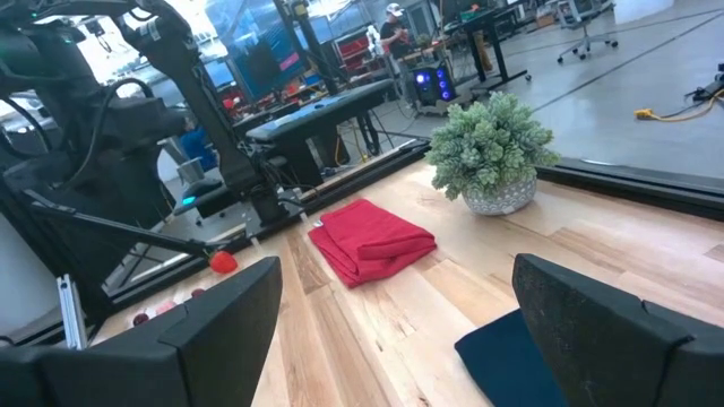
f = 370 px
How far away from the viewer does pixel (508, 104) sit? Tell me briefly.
It's roughly 0.42 m from the lens.
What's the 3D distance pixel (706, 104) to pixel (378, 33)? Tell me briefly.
My estimate is 2.98 m.
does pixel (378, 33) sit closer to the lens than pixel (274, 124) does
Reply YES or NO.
NO
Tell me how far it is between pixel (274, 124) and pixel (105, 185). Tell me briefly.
I get 0.90 m.
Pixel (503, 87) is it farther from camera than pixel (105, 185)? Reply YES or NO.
YES
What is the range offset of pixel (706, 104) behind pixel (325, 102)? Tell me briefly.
0.99 m more distance.
